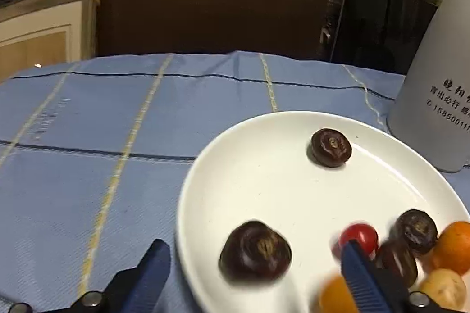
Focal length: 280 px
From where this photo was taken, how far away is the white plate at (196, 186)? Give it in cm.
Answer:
~19.1 cm
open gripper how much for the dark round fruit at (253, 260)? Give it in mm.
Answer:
~42 mm
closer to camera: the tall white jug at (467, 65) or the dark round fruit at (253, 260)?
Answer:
the dark round fruit
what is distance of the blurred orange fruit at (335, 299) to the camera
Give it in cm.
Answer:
~14.0 cm
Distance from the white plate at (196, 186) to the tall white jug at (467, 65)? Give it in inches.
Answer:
~12.1 in
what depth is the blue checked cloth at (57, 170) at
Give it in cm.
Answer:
~21.9 cm
